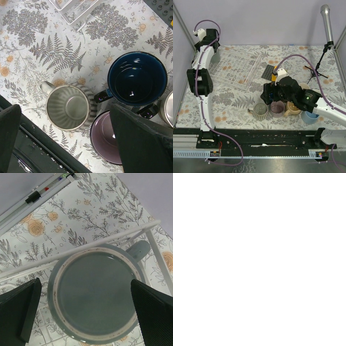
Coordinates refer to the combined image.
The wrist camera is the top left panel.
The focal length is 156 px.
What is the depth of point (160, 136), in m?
0.072
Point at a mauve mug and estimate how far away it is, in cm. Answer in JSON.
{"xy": [104, 138], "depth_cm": 29.8}
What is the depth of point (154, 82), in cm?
29.1
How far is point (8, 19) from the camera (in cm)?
46.0
